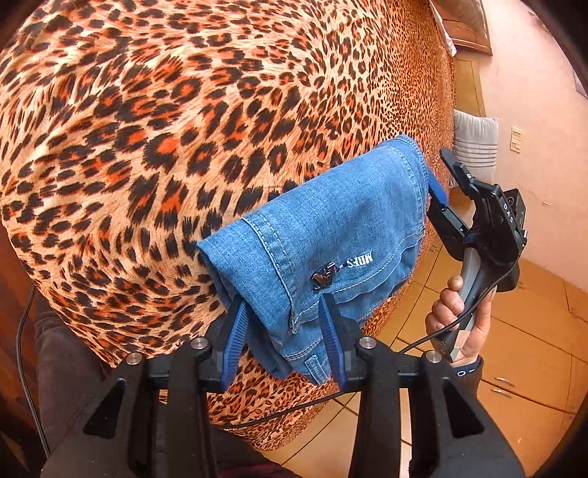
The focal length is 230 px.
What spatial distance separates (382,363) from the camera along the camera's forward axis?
0.059 m

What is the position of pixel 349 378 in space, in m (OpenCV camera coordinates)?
(0.020, 0.042, 0.058)

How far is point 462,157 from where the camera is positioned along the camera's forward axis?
103.3cm

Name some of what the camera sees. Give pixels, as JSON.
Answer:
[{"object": "folded blue denim pants", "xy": [330, 235]}, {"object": "leopard-print cover", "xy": [165, 128]}, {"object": "striped cushion", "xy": [476, 143]}]

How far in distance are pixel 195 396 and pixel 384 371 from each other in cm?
5.5

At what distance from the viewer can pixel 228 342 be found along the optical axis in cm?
7.4

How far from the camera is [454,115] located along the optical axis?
2.649 feet

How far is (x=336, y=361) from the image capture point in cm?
7.0

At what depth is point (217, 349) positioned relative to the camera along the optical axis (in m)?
0.070

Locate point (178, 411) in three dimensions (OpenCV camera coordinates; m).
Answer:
(-0.027, 0.043, 0.041)

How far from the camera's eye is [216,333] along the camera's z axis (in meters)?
0.078

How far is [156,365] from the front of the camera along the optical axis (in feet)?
0.200
